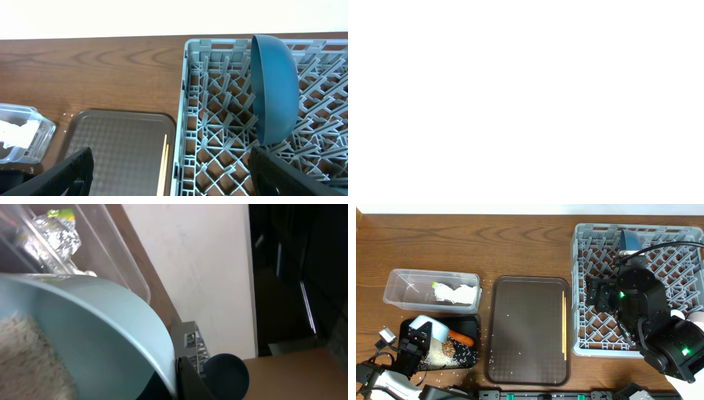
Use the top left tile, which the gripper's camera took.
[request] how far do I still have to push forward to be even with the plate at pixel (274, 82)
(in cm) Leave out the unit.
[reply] 15.2
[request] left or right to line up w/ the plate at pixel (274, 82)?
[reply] right
